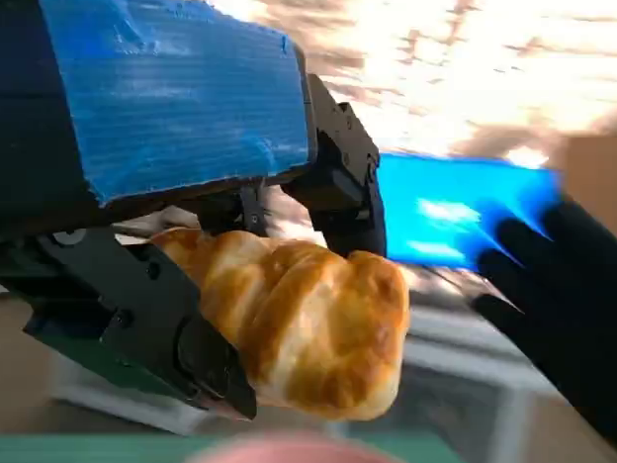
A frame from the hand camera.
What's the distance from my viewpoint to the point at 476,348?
Approx. 98.1 cm
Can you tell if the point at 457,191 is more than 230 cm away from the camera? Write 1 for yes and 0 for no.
0
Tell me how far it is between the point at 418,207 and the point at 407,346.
Approx. 40.2 cm
